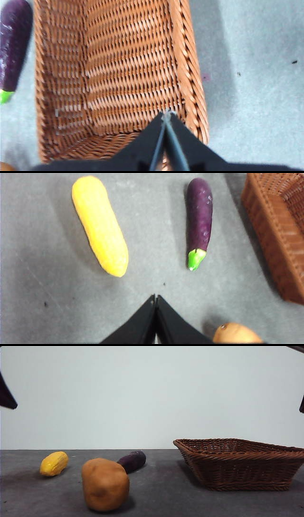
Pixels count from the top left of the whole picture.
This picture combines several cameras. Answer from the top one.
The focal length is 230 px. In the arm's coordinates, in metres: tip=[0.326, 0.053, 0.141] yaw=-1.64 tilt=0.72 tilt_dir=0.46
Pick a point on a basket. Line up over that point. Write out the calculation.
Basket: at (113, 47)
Going straight down, the gripper lands at: (201, 120)
Error right in the image ≈ -0.125 m
Error up in the image ≈ 0.094 m
Image right, in the arm's axes = (cos(yaw), sin(yaw)) = (cos(-1.64), sin(-1.64)) = (-0.069, -0.998)
Image up, in the arm's axes = (-sin(yaw), cos(yaw)) = (0.998, -0.069)
Move = error right × image right + error up × image up = -0.125 × (-0.069, -0.998) + 0.094 × (0.998, -0.069) = (0.102, 0.118) m
New position = tip + move = (0.326, 0.053) + (0.102, 0.118) = (0.428, 0.171) m
Length of the move = √(0.102² + 0.118²) = 0.156 m
Already lined up (within 0.02 m)? 0.156 ≥ 0.02, so no
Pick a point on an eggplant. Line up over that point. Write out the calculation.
Eggplant: at (13, 46)
Going straight down, the gripper lands at: (201, 120)
Error right in the image ≈ -0.297 m
Error up in the image ≈ 0.112 m
Image right, in the arm's axes = (cos(yaw), sin(yaw)) = (cos(-1.64), sin(-1.64)) = (-0.069, -0.998)
Image up, in the arm's axes = (-sin(yaw), cos(yaw)) = (0.998, -0.069)
Move = error right × image right + error up × image up = -0.297 × (-0.069, -0.998) + 0.112 × (0.998, -0.069) = (0.132, 0.289) m
New position = tip + move = (0.326, 0.053) + (0.132, 0.289) = (0.458, 0.342) m
Length of the move = √(0.132² + 0.289²) = 0.318 m
Already lined up (within 0.02 m)? 0.318 ≥ 0.02, so no
